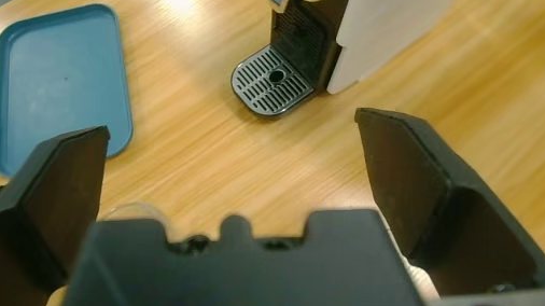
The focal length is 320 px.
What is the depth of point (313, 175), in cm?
36.0
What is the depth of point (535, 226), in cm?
32.3
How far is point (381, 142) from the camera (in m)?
0.10
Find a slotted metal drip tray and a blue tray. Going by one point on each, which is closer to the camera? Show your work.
Slotted metal drip tray: at (267, 83), depth ≈ 37.8 cm
Blue tray: at (61, 80), depth ≈ 42.6 cm
Depths: 37.8 < 42.6
Closer to the camera: slotted metal drip tray
